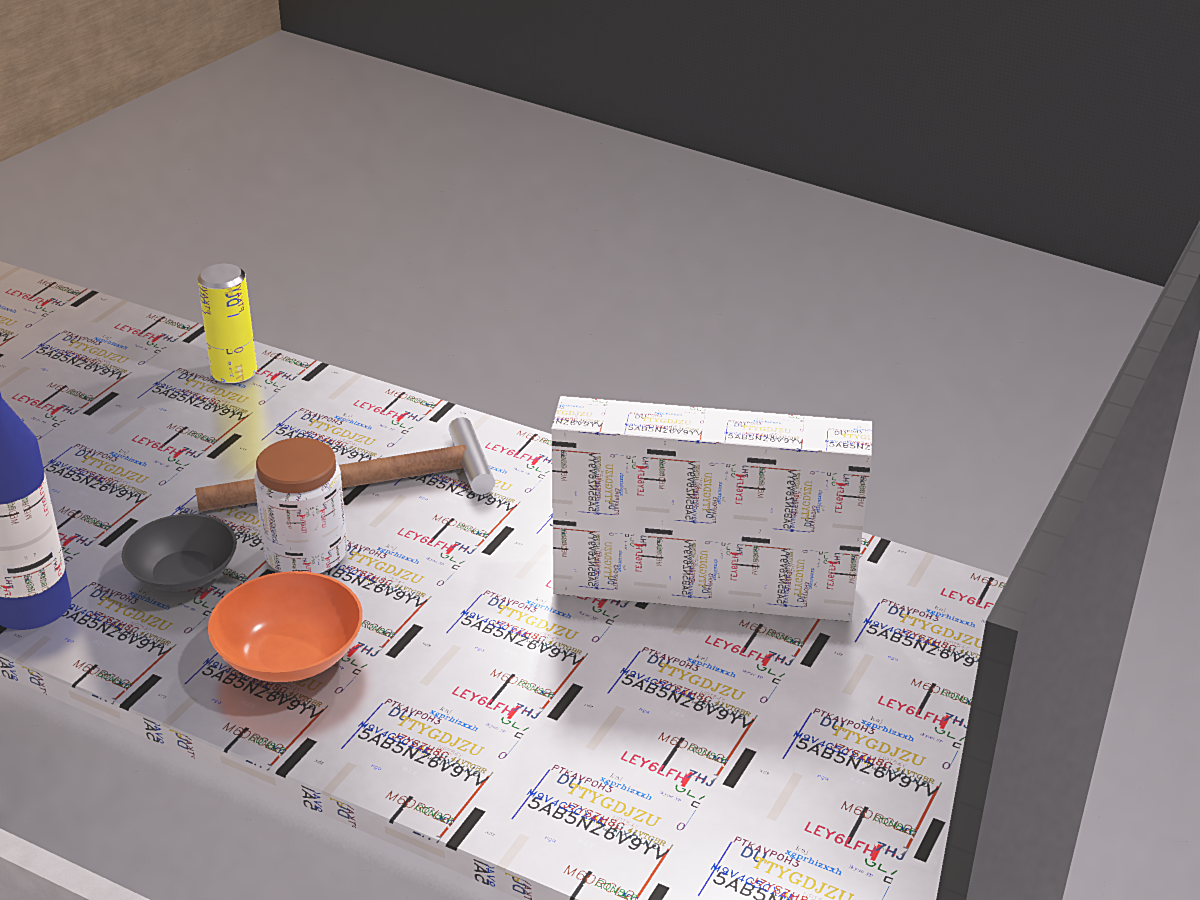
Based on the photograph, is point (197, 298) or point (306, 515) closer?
point (306, 515)

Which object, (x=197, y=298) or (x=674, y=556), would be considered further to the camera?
(x=197, y=298)

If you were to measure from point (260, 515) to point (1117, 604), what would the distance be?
2.673 ft

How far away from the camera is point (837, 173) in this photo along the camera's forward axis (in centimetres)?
445.2

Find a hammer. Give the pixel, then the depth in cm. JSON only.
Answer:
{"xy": [381, 470], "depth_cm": 186.2}

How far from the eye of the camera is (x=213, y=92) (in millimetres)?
4947

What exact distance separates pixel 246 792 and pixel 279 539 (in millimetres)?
1180

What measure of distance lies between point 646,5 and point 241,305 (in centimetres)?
278.4

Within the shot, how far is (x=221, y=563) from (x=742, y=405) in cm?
206.0

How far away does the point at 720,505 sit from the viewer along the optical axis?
1.639m

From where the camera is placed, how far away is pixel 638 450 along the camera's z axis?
5.299ft

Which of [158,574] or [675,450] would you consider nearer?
[675,450]

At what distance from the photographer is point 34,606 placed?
166.9 centimetres

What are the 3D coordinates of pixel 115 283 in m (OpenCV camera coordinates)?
(-1.125, -0.387, 4.076)

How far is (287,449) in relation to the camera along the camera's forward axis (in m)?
1.723

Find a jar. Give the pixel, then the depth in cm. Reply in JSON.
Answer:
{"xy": [300, 505], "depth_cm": 169.2}

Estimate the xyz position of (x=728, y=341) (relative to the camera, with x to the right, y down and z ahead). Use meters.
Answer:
(0.285, -0.240, 3.889)

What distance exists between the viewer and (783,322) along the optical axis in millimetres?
3957

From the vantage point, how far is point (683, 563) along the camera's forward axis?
66.34 inches
